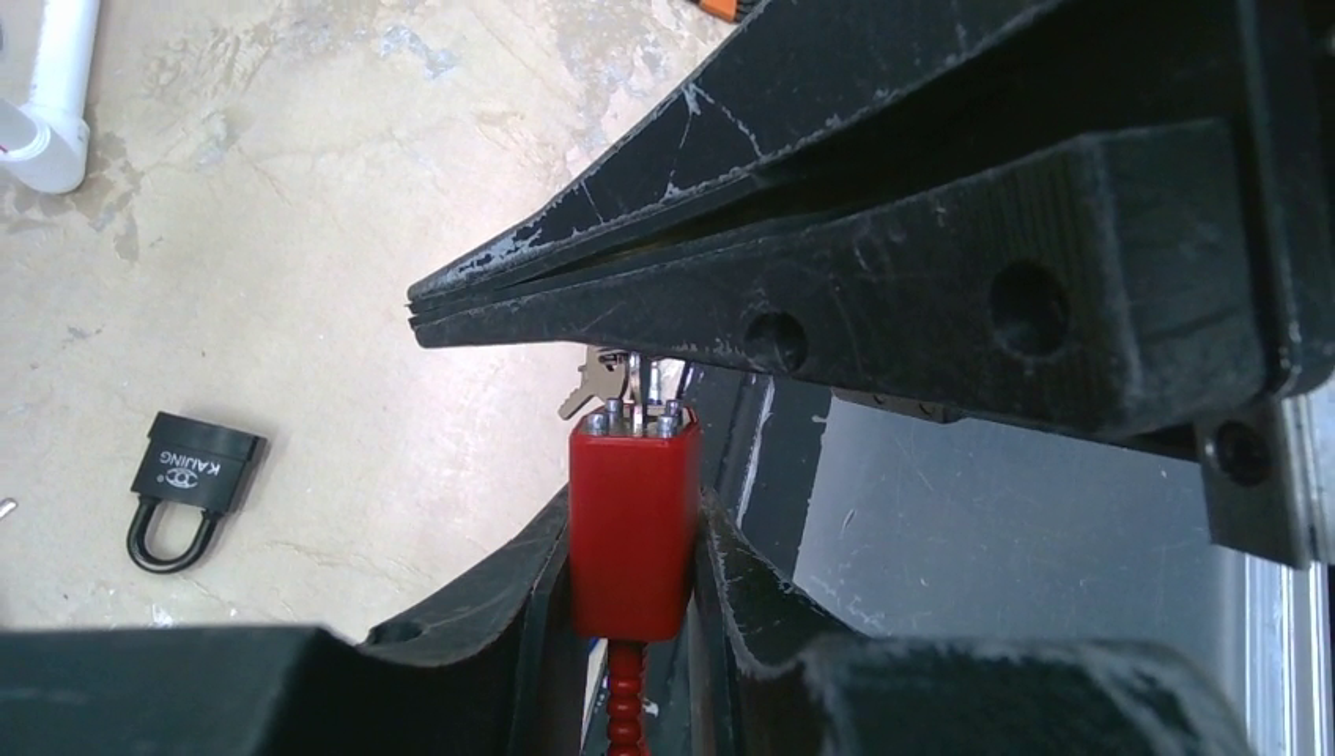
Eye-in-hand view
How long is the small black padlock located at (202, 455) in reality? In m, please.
Probably 0.087 metres.
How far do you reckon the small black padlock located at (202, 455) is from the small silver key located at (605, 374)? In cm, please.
I'd say 38.5 centimetres.
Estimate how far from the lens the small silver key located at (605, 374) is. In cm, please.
Looks like 11.2 centimetres.
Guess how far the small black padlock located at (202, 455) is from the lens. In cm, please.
Estimated at 38.8 centimetres.
